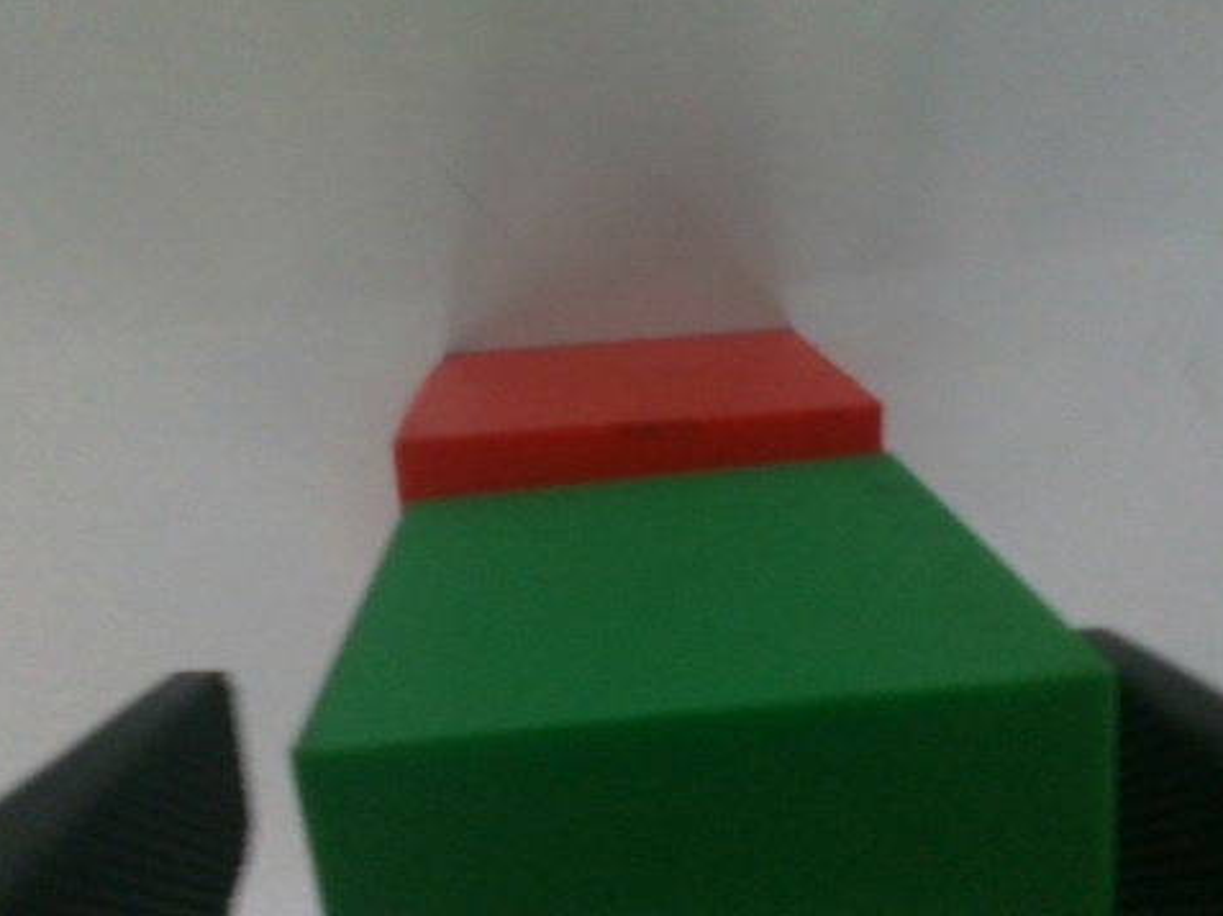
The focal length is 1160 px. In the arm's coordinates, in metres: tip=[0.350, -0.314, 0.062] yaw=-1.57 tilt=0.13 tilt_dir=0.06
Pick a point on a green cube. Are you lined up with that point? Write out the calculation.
Green cube: at (706, 673)
Where the gripper would land: (626, 563)
Offset right in the picture ≈ 0.005 m
Offset up in the picture ≈ 0.020 m (measured in the arm's xy plane; from this camera angle, the point appears below the landing spot)
Picture right, in the arm's axes = (cos(yaw), sin(yaw)) = (cos(-1.57), sin(-1.57)) = (0.001, -1.000)
Picture up, in the arm's axes = (-sin(yaw), cos(yaw)) = (1.000, 0.001)
Move = offset right × picture right + offset up × picture up = 0.005 × (0.001, -1.000) + 0.020 × (1.000, 0.001) = (0.020, -0.005) m
Goal = tip + move = (0.350, -0.314) + (0.020, -0.005) = (0.370, -0.319) m
Length of the move = √(0.020² + (-0.005)²) = 0.021 m
Lined up (within 0.02 m)? 0.021 ≥ 0.02, so no
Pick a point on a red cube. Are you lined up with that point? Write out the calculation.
Red cube: at (637, 414)
Where the gripper would land: (626, 563)
Offset right in the picture ≈ 0.002 m
Offset up in the picture ≈ 0.029 m
Picture right, in the arm's axes = (cos(yaw), sin(yaw)) = (cos(-1.57), sin(-1.57)) = (0.001, -1.000)
Picture up, in the arm's axes = (-sin(yaw), cos(yaw)) = (1.000, 0.001)
Move = offset right × picture right + offset up × picture up = 0.002 × (0.001, -1.000) + 0.029 × (1.000, 0.001) = (0.029, -0.002) m
Goal = tip + move = (0.350, -0.314) + (0.029, -0.002) = (0.379, -0.316) m
Length of the move = √(0.029² + (-0.002)²) = 0.029 m
Lined up (within 0.02 m)? 0.029 ≥ 0.02, so no
